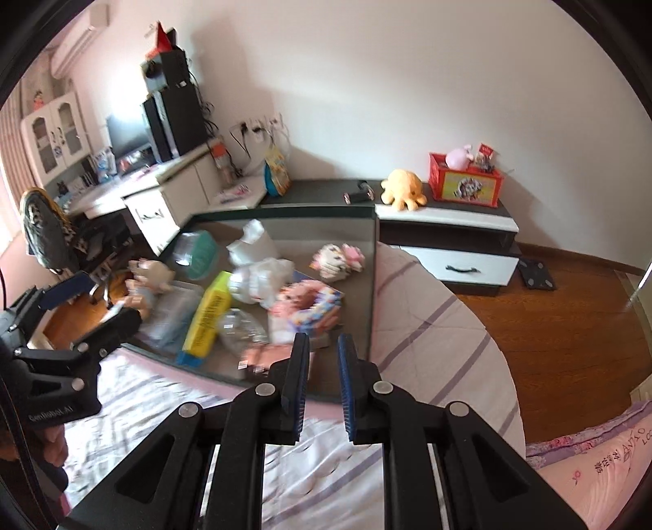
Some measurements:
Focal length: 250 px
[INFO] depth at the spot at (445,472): 48 mm
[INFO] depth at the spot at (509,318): 939 mm
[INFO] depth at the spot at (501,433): 134 mm
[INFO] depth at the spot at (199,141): 1022 mm
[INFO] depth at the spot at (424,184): 1085 mm
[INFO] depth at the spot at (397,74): 782 mm
